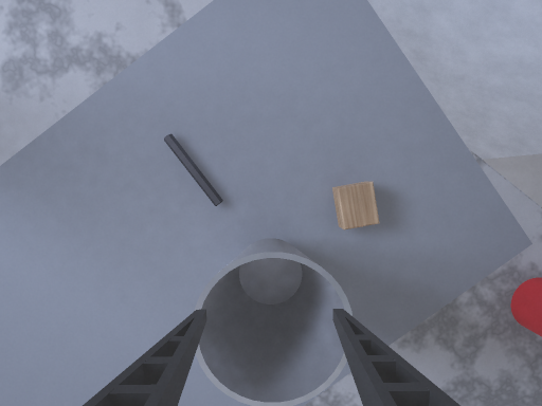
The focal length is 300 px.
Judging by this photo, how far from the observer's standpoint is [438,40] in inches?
25.14

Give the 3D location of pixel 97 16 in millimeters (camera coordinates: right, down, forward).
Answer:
(-128, -139, 224)

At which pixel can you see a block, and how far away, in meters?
(356, 205), 0.218 meters

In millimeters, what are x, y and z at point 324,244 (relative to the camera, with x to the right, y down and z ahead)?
(42, 33, 239)

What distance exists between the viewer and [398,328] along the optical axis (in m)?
0.24

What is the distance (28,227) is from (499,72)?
2.621 ft

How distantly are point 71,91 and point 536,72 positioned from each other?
0.73 meters

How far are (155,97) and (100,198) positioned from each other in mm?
88

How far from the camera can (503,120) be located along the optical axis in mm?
721

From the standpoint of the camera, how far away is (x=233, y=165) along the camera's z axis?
23.3 cm

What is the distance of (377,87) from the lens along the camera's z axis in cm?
23.0

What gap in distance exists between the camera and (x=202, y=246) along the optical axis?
23.8cm

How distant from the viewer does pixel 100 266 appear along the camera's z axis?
23.8cm

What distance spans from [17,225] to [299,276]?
22.3 cm

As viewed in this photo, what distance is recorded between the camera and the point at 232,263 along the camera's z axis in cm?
14.4

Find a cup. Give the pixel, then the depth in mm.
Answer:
(271, 327), 209 mm

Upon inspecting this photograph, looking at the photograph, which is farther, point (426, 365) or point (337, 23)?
point (426, 365)
